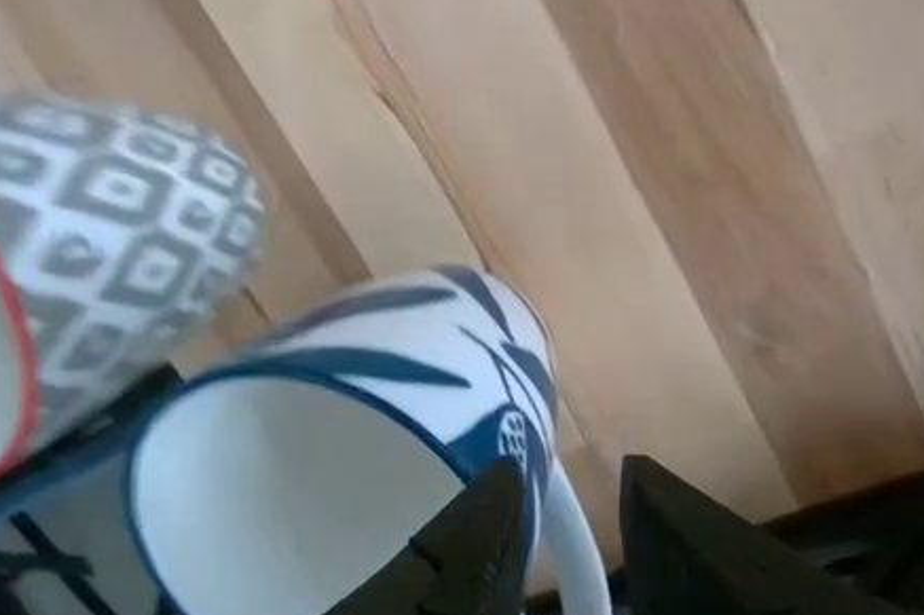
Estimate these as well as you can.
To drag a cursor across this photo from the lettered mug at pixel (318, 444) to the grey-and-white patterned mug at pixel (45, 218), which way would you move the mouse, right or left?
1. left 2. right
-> 1
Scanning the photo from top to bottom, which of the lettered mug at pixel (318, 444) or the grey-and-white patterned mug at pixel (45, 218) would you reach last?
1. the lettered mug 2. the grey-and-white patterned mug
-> 1
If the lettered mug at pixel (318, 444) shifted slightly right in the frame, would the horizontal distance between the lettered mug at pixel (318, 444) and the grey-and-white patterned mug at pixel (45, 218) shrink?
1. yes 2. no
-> 2
